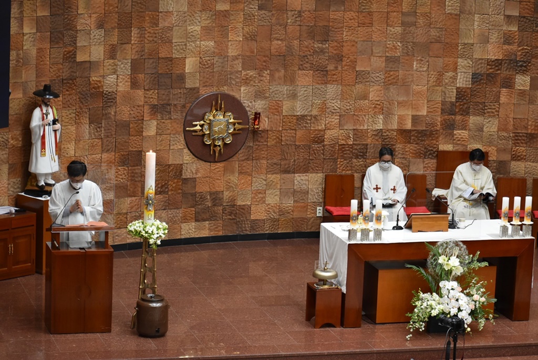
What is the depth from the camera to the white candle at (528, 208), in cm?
2039.6
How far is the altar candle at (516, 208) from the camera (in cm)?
1995.6
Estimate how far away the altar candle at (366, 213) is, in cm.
1947.9
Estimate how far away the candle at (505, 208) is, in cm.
2033.1
